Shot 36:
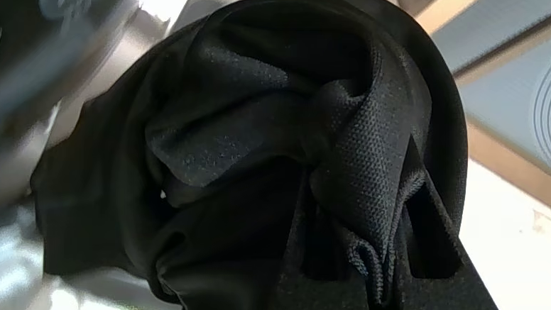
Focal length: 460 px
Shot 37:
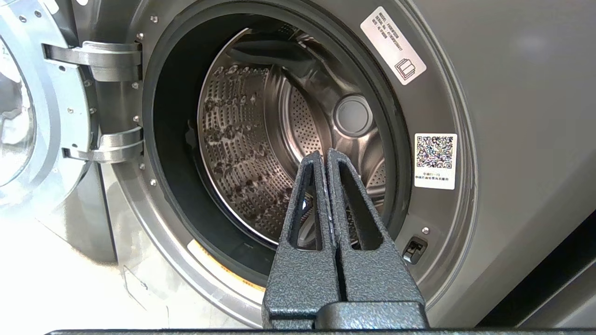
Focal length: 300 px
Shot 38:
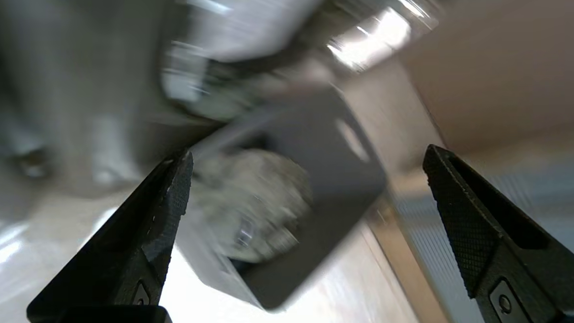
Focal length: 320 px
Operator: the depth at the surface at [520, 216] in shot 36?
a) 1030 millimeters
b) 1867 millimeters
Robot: a)
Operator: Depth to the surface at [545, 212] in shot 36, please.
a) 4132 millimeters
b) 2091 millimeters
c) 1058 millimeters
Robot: c)
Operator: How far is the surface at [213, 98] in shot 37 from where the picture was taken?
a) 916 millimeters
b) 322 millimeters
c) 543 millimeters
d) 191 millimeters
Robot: c)
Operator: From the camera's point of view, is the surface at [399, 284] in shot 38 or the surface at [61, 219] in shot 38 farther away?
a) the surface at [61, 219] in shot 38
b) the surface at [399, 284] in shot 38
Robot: b)
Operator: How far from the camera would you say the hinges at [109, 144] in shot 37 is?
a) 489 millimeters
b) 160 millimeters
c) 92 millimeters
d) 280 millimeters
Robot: a)
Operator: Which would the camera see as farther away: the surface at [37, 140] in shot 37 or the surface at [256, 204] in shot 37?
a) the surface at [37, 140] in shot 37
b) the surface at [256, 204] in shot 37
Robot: b)
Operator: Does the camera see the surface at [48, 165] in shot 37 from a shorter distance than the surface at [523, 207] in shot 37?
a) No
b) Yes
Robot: a)
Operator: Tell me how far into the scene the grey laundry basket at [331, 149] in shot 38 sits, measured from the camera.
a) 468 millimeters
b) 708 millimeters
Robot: b)
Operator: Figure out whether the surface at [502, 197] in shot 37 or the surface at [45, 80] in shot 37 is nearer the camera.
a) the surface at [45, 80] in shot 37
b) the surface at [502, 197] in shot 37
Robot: b)
